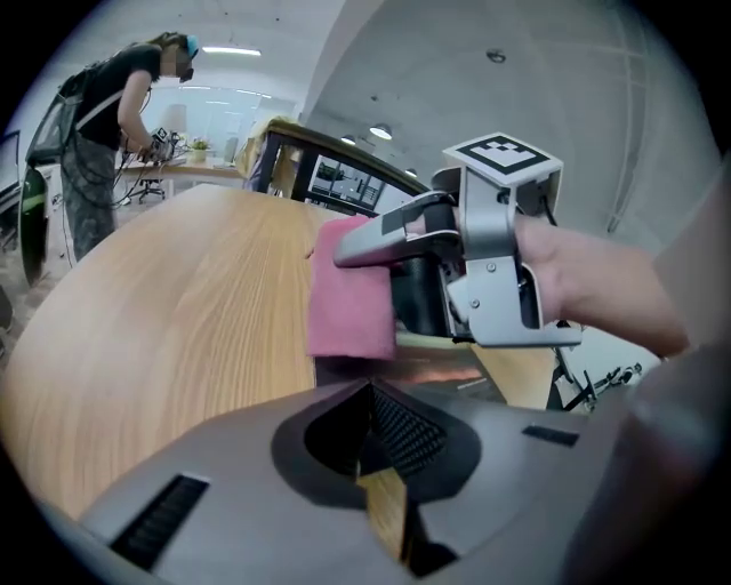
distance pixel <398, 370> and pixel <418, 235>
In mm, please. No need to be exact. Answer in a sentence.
My estimate is 124 millimetres.
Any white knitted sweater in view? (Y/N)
N
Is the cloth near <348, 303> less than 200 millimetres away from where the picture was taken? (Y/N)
Y
